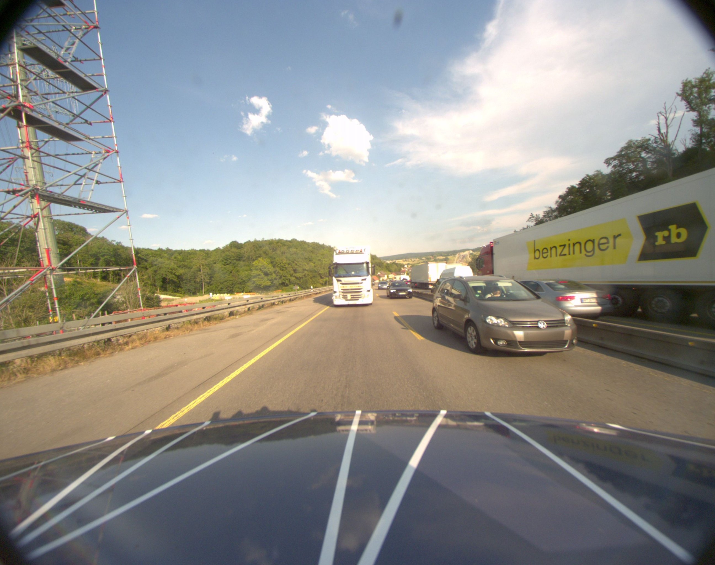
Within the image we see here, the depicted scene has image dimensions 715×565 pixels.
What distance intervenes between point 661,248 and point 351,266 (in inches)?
533

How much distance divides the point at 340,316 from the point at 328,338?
4.57 m

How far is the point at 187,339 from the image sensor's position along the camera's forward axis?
8.08 m

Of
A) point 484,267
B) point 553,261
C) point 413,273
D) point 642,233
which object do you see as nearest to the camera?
point 642,233

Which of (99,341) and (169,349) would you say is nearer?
(99,341)

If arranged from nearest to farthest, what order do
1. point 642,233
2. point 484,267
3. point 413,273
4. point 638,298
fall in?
1. point 642,233
2. point 638,298
3. point 484,267
4. point 413,273

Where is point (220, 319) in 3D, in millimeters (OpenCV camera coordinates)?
(-6631, 1610, 12026)

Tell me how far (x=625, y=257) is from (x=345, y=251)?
11.9 meters

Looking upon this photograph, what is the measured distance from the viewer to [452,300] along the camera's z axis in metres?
6.39

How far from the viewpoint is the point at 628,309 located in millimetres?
8188

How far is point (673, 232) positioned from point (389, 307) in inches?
435

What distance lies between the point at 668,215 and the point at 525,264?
632 cm

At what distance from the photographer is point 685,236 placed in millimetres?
6616

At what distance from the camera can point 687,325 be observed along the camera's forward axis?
7.49m

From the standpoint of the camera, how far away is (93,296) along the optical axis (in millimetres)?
38594

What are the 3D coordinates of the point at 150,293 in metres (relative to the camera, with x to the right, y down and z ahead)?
(-48.59, 2.01, 58.63)

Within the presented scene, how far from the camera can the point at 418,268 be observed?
4211 cm

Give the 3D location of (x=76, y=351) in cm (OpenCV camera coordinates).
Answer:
(-601, 140, 535)

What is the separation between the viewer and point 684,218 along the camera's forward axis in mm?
6589

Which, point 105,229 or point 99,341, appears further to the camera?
point 105,229

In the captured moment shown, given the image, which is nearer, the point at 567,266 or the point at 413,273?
the point at 567,266

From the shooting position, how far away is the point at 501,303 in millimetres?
6070

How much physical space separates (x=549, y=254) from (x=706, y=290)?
5.39 m
